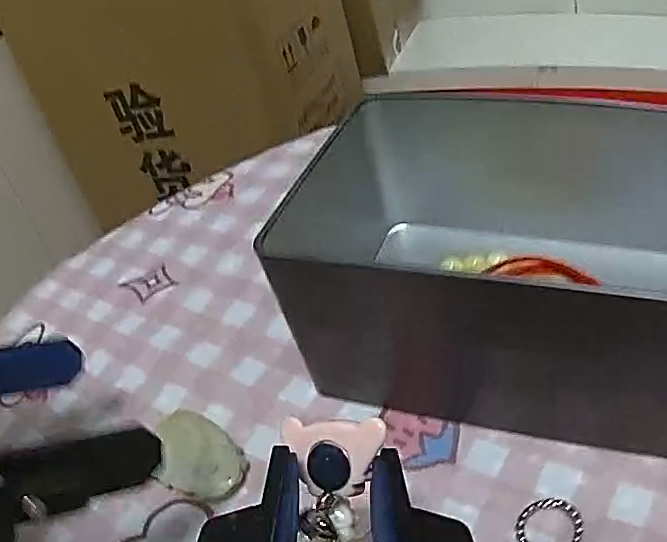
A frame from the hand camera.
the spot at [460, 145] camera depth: 22.8cm.
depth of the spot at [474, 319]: 15.6cm.
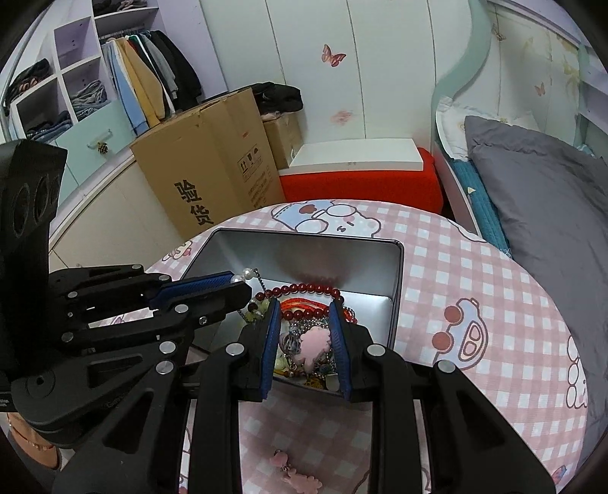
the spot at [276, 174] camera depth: 101.0cm.
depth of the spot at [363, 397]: 6.5cm.
